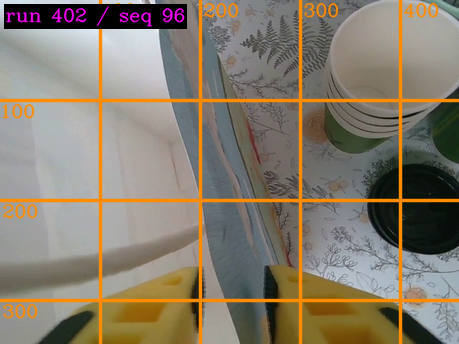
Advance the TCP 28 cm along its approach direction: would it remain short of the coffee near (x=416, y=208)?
No
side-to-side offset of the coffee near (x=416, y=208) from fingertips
19.3 cm to the right
